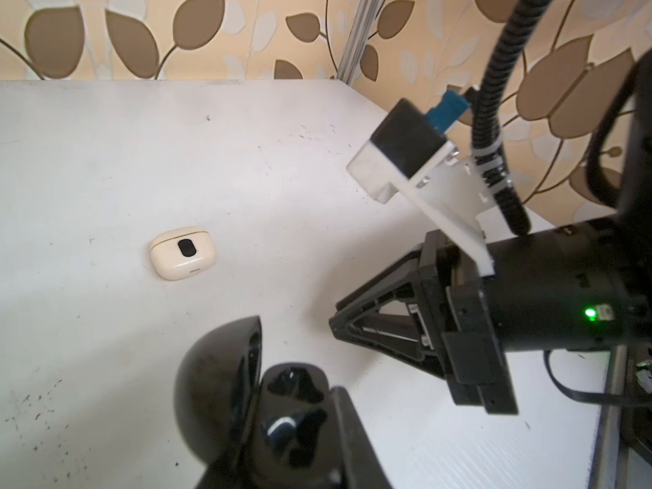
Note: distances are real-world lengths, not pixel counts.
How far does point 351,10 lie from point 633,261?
0.803 metres

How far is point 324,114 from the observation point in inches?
23.45

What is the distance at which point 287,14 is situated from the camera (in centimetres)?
60.4

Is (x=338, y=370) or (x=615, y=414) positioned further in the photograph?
(x=615, y=414)

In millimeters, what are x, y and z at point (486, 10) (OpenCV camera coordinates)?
(314, -435, 606)

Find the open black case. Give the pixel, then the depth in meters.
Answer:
(263, 406), 0.075 meters

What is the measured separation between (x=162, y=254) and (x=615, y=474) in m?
0.417

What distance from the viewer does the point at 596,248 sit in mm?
143

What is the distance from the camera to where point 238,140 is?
0.428 m

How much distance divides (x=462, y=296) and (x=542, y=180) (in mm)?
636

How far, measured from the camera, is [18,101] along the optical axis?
1.054 feet

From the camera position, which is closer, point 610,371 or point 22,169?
point 22,169

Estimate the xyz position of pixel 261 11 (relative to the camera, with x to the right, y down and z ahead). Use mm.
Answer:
(-131, -437, 562)

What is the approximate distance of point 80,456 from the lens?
5.99 inches

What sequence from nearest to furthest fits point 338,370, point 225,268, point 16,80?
point 338,370, point 225,268, point 16,80

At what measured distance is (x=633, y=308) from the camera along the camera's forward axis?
135mm

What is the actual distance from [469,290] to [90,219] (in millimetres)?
312

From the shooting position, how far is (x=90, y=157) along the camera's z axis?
11.91 inches
